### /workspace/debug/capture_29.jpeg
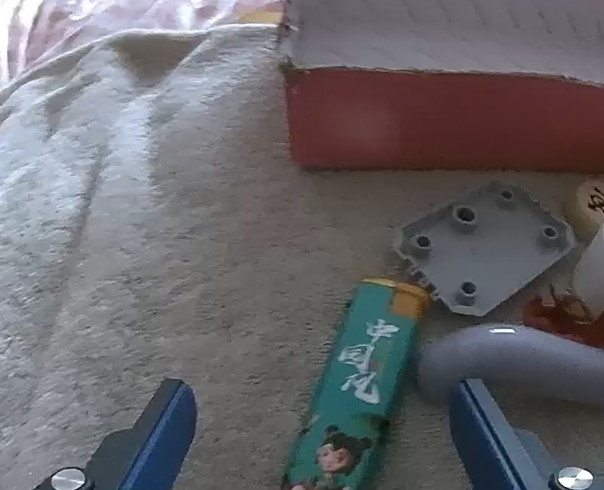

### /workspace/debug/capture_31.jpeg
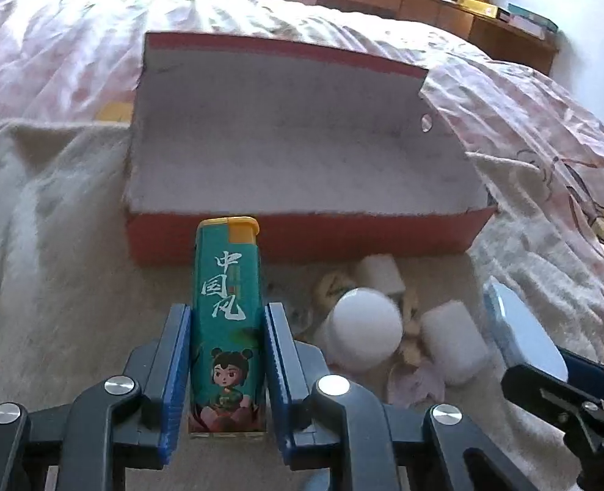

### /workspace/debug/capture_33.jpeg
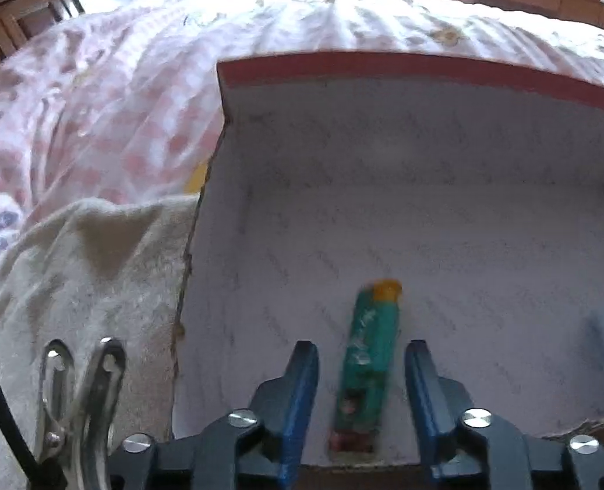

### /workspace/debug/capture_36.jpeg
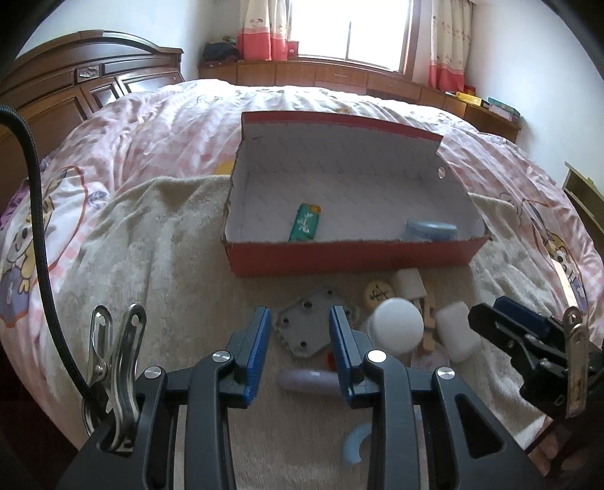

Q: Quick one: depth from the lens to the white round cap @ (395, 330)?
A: 14.3 cm
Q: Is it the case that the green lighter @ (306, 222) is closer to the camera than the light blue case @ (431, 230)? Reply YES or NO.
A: NO
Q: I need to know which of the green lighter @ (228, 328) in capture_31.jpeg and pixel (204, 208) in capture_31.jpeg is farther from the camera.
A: Pixel (204, 208) in capture_31.jpeg
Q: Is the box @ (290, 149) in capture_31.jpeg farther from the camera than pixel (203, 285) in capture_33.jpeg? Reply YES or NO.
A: YES
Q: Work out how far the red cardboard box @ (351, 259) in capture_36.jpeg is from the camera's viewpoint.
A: 19.3 cm
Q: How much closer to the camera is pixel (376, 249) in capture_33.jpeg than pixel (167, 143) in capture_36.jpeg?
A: 16.7 cm
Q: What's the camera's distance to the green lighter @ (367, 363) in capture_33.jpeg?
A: 14.3 cm
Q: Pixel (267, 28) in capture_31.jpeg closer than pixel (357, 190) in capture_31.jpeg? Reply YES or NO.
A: NO
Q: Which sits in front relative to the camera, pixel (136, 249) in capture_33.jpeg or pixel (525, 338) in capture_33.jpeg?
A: Pixel (525, 338) in capture_33.jpeg
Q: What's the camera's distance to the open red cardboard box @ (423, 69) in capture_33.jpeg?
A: 15.5 cm
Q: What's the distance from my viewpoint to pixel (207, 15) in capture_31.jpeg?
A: 50.3 cm
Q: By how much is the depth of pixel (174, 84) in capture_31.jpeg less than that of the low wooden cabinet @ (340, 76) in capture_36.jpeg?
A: 147.9 cm
